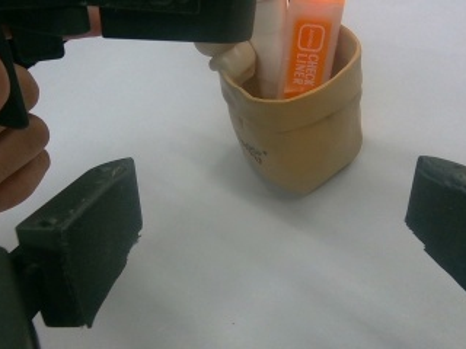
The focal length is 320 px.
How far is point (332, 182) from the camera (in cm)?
19.7
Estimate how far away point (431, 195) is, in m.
0.085
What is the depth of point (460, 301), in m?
0.142
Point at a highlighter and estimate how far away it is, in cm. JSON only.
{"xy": [312, 15], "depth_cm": 14.8}
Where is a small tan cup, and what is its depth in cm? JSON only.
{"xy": [300, 135], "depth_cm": 15.4}
